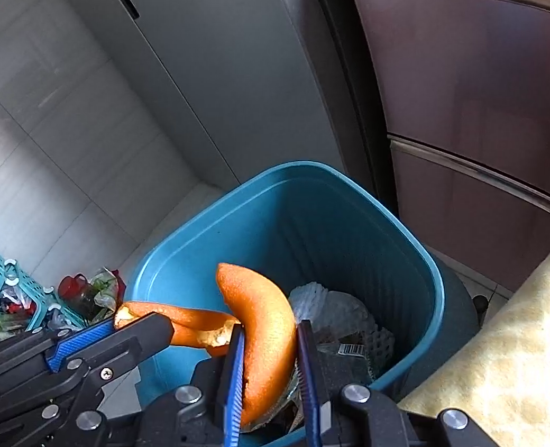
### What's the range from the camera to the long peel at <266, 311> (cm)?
11.7cm

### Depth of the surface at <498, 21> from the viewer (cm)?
27.0cm

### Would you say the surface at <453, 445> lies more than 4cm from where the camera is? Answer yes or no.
yes

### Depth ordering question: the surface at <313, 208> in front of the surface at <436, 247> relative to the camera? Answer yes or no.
yes

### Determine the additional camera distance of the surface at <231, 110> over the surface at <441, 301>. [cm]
60.7cm

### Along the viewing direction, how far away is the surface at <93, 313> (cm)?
123.4cm

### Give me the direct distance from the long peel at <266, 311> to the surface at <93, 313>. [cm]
141.8cm

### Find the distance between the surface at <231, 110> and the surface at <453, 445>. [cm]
79.1cm

